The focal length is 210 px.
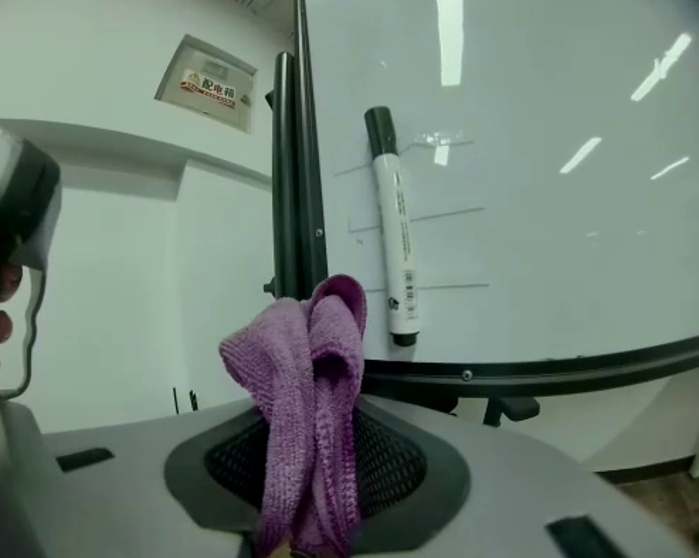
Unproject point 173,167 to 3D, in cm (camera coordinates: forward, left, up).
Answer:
(65.7, 70.7, 47.7)

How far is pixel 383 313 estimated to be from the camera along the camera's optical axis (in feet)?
0.429

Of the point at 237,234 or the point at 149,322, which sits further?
the point at 237,234

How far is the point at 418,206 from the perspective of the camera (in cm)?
12.5

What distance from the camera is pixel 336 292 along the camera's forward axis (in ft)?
0.376

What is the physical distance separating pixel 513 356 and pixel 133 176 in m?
1.092

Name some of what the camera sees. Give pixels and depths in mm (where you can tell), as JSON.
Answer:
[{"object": "purple cloth", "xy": [306, 405]}, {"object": "black-capped marker", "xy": [393, 228], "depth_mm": 120}]

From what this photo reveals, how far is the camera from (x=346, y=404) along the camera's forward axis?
0.078 metres

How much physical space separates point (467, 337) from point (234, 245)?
0.927 m

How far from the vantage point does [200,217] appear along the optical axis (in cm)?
71.5

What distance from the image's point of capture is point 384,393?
0.418ft

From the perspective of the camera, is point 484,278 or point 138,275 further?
point 138,275

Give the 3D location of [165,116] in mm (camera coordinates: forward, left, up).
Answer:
(516, 663, 632)

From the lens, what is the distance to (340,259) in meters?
0.144

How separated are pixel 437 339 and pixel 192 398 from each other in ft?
2.824

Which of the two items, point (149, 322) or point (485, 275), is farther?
point (149, 322)

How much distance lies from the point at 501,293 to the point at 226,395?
39.00 inches

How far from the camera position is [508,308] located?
10.3cm
